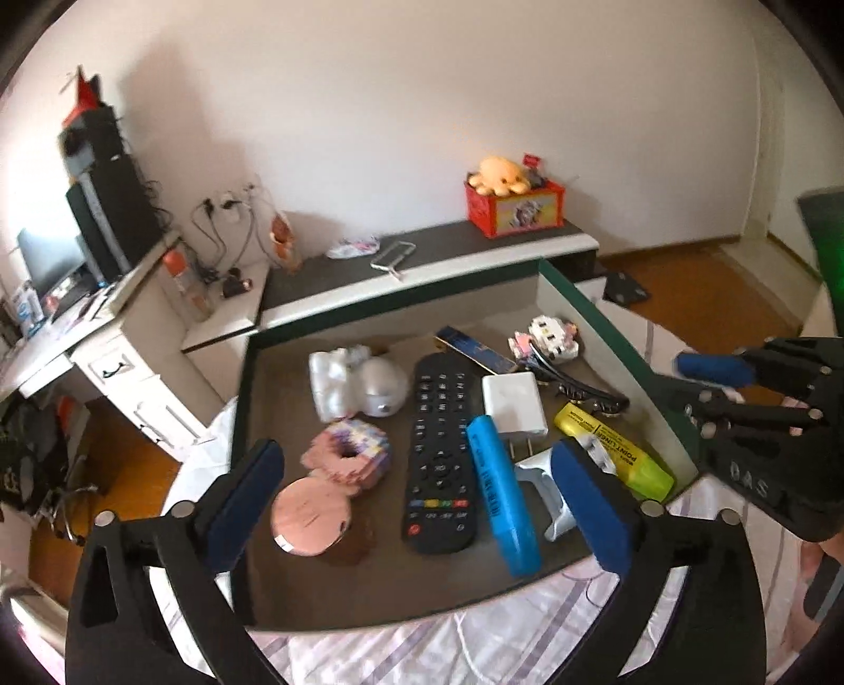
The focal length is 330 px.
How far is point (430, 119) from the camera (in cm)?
91.9
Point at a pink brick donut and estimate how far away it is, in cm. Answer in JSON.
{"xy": [350, 456], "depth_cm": 20.6}
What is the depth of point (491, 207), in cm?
98.1
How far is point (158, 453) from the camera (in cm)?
105.0
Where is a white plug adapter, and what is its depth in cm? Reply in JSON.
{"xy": [515, 405], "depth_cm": 20.7}
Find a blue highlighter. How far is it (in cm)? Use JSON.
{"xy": [501, 492], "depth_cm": 16.3}
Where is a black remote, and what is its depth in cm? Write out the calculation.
Position in the image: (440, 452)
Edge pixels: (409, 451), (471, 456)
Apparent span = sqrt((471 - 409)^2 + (456 - 451)^2) = 62 px
True span ≈ 4.0 cm
Depth = focal length * true span / apparent span = 330 * 4.0 / 62 = 21.3 cm
